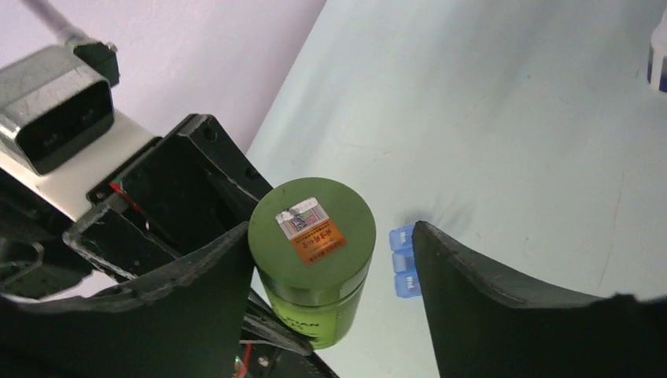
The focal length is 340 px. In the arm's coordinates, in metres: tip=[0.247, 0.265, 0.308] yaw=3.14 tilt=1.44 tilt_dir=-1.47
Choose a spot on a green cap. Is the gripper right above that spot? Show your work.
Green cap: at (313, 205)
Going straight down, the gripper lands at: (335, 229)
Offset right in the picture ≈ 0.006 m, after correcting for the viewing angle (in raw pixels, the point is left of the landing spot)
Offset up in the picture ≈ 0.002 m
Picture right, in the arm's axes = (cos(yaw), sin(yaw)) = (cos(3.14), sin(3.14)) = (-1.000, 0.002)
Picture up, in the arm's axes = (-sin(yaw), cos(yaw)) = (-0.002, -1.000)
Move = offset right × picture right + offset up × picture up = 0.006 × (-1.000, 0.002) + 0.002 × (-0.002, -1.000) = (-0.006, -0.002) m
New position = tip + move = (0.247, 0.265) + (-0.006, -0.002) = (0.241, 0.263) m
Length of the move = √((-0.006)² + (-0.002)²) = 0.006 m
Lined up (within 0.02 m)? 0.006 < 0.02, so yes
